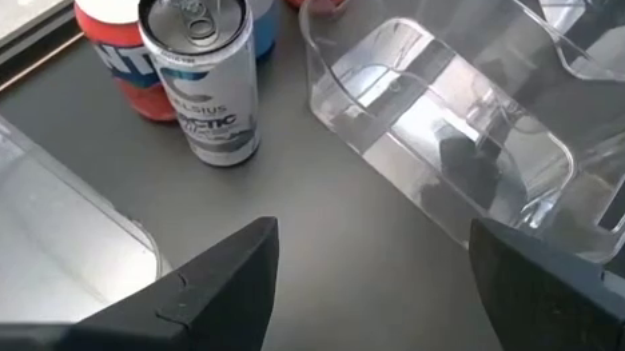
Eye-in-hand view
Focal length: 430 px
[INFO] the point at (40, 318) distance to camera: 31.3 centimetres
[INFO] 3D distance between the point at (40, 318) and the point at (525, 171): 40.1 centimetres
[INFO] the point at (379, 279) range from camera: 34.1 centimetres
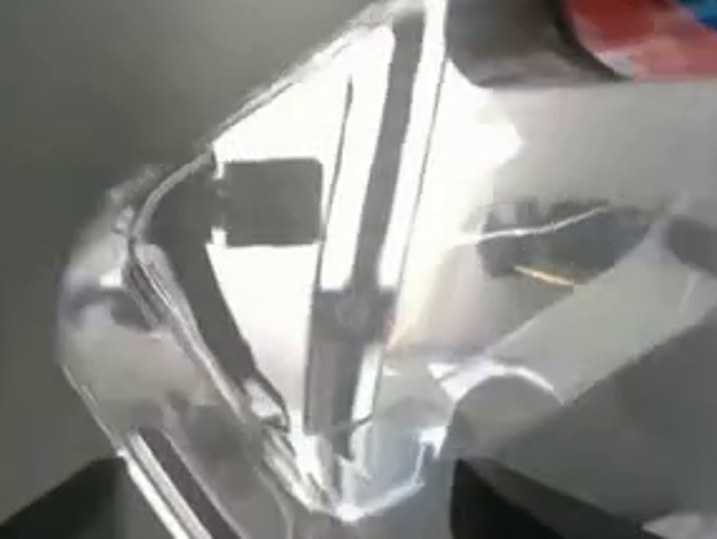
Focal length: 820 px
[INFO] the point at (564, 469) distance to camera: 32.0 centimetres
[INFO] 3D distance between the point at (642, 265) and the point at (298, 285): 12.4 centimetres
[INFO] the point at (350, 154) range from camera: 27.7 centimetres
